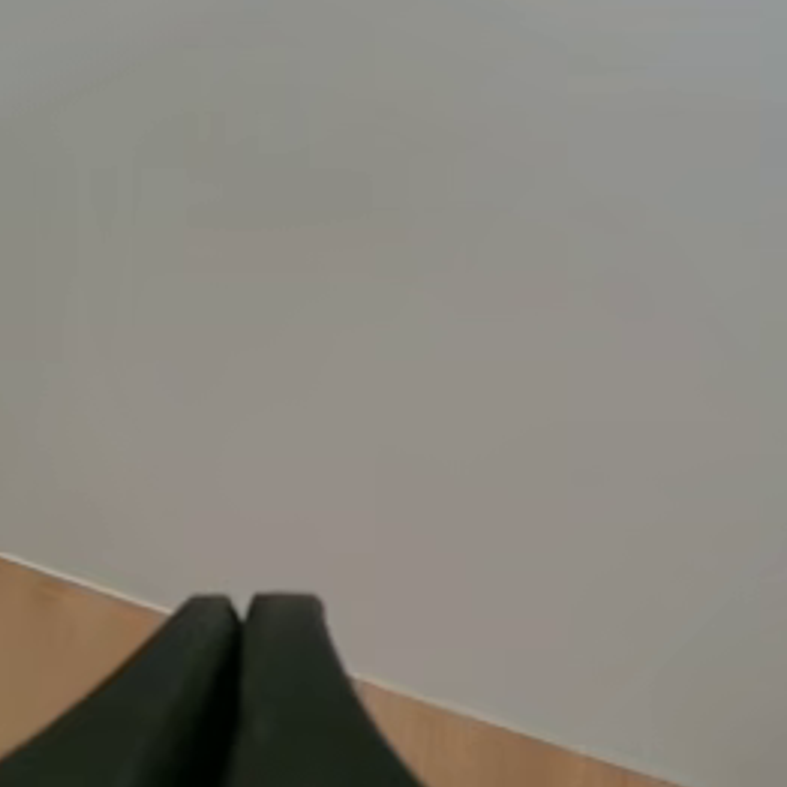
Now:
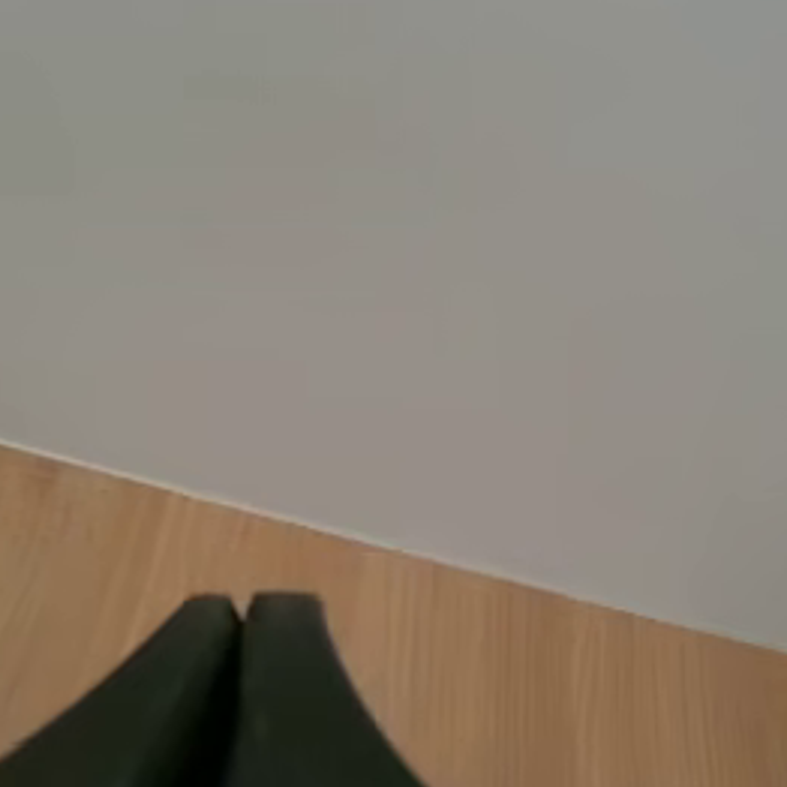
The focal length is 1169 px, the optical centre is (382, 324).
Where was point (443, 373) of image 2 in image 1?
[453, 516]
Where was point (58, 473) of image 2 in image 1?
[63, 590]
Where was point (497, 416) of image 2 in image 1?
[503, 560]
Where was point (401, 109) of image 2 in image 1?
[430, 260]
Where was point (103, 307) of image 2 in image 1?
[124, 430]
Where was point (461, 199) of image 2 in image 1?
[482, 348]
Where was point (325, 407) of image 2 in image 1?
[335, 541]
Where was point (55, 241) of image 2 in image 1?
[83, 364]
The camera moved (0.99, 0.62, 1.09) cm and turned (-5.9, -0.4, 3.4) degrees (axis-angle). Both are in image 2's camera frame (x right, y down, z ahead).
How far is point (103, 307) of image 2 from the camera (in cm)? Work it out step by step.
In image 1: (124, 430)
Lens distortion: small
Without the rotation = (124, 430) rotated by (5.9, 0.4, -3.4) degrees = (137, 324)
Parallax in x = 137 - 103 = 34 px
Pixels from centre = 137 - 382 = -245 px
Depth = (focal length × move right - pixels from centre × move ahead) / parallax = (1169 × 0.99 - (-245) × 1.09) / 34 = (1157.31 - (-267.05)) / 34 = 1424.36 / 34 = 41.9 cm
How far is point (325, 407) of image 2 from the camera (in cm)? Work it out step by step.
In image 1: (335, 541)
Lens distortion: small
Without the rotation = (335, 541) rotated by (5.9, 0.4, -3.4) degrees = (353, 421)
Parallax in x = 353 - 325 = 28 px
Pixels from centre = 353 - 382 = -29 px
Depth = (focal length × move right - pixels from centre × move ahead) / parallax = (1169 × 0.99 - (-29) × 1.09) / 28 = (1157.31 - (-31.61)) / 28 = 1188.92 / 28 = 42.5 cm
